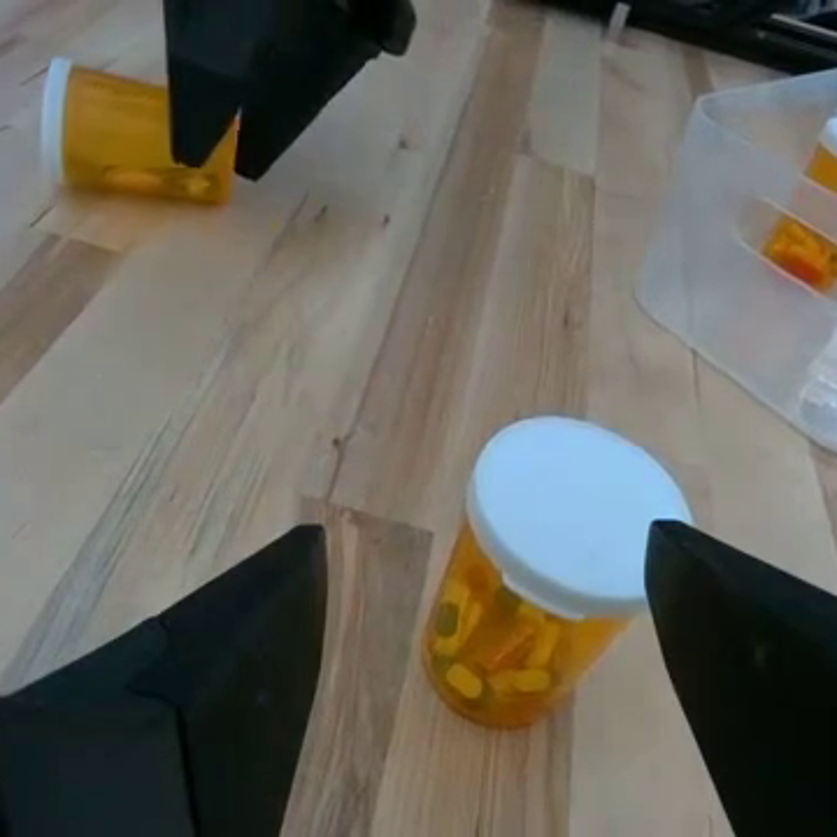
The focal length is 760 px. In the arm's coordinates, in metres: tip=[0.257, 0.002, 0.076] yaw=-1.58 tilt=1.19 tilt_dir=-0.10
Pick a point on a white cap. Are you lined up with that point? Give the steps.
White cap: pixel (573, 489)
Where the gripper would land if lowered vertically: (379, 802)
Gap right in the image ≈ 0.026 m
Gap up in the image ≈ 0.038 m
Image right, in the arm's axes = (cos(yaw), sin(yaw)) = (cos(-1.58), sin(-1.58)) = (-0.009, -1.000)
Image up, in the arm's axes = (-sin(yaw), cos(yaw)) = (1.000, -0.009)
Move = gap right × image right + gap up × image up = 0.026 × (-0.009, -1.000) + 0.038 × (1.000, -0.009) = (0.038, -0.026) m
Target = tip + move = (0.257, 0.002) + (0.038, -0.026) = (0.295, -0.024) m
Distance to move = √(0.038² + (-0.026)²) = 0.046 m
Lined up (within 0.02 m)? 0.046 ≥ 0.02, so no
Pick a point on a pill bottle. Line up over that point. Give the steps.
Pill bottle: pixel (542, 594)
Where the gripper would land if lowered vertically: (379, 802)
Gap right in the image ≈ 0.019 m
Gap up in the image ≈ 0.016 m
Image right, in the arm's axes = (cos(yaw), sin(yaw)) = (cos(-1.58), sin(-1.58)) = (-0.009, -1.000)
Image up, in the arm's axes = (-sin(yaw), cos(yaw)) = (1.000, -0.009)
Move = gap right × image right + gap up × image up = 0.019 × (-0.009, -1.000) + 0.016 × (1.000, -0.009) = (0.016, -0.019) m
Target = tip + move = (0.257, 0.002) + (0.016, -0.019) = (0.273, -0.017) m
Distance to move = √(0.016² + (-0.019)²) = 0.025 m
Lined up to begin with (within 0.02 m)? 0.025 ≥ 0.02, so no
